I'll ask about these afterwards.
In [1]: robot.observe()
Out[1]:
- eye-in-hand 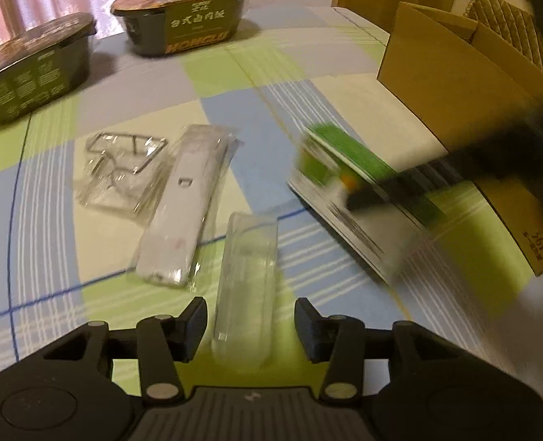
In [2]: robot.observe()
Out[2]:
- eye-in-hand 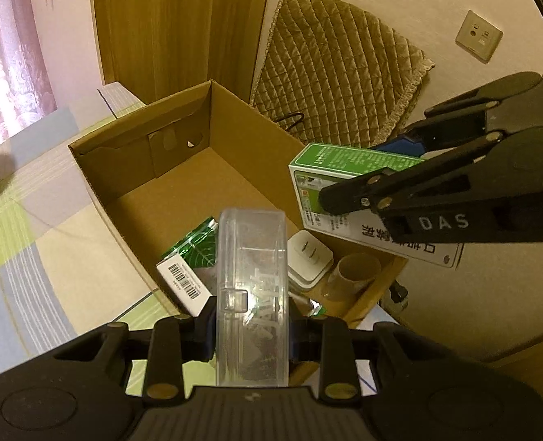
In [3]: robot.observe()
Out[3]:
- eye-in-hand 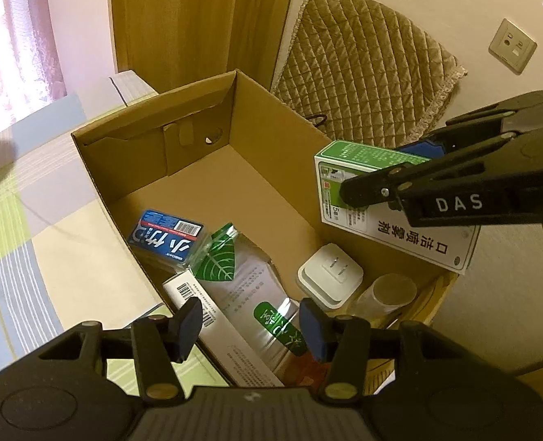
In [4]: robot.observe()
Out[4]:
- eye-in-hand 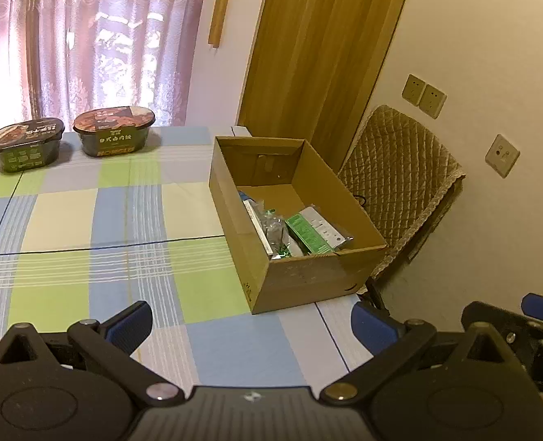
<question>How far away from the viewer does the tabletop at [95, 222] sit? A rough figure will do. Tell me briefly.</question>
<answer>Maybe 512 mm.</answer>
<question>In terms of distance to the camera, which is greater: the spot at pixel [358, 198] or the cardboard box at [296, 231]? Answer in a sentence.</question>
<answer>The spot at pixel [358, 198], it's more distant.</answer>
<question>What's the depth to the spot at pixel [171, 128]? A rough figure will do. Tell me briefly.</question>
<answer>About 835 mm from the camera.</answer>
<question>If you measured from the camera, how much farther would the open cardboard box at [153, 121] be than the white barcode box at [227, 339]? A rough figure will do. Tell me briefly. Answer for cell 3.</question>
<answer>110 mm, approximately.</answer>
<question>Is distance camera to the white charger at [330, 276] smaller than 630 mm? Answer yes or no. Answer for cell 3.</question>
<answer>yes</answer>
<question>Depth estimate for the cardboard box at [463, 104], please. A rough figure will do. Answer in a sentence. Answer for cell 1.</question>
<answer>It's roughly 269 mm from the lens.</answer>
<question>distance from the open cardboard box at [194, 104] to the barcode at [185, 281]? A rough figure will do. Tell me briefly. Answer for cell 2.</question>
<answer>Estimated: 247 mm.</answer>
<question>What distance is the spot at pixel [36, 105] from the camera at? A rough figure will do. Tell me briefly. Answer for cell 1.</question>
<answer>About 285 mm from the camera.</answer>
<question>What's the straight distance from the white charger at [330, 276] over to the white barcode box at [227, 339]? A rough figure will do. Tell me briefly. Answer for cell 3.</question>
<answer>About 157 mm, straight-line.</answer>
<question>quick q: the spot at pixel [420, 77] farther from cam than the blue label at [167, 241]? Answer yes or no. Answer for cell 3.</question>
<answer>yes</answer>
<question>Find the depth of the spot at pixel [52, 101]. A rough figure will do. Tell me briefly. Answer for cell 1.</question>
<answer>Roughly 301 mm from the viewpoint.</answer>
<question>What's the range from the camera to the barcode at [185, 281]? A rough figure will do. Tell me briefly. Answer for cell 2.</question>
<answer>About 249 mm.</answer>
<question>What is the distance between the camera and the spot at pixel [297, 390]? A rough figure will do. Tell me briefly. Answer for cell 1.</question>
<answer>Looks like 60 mm.</answer>
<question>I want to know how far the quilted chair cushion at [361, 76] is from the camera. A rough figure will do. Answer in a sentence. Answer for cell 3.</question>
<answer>It's about 622 mm away.</answer>
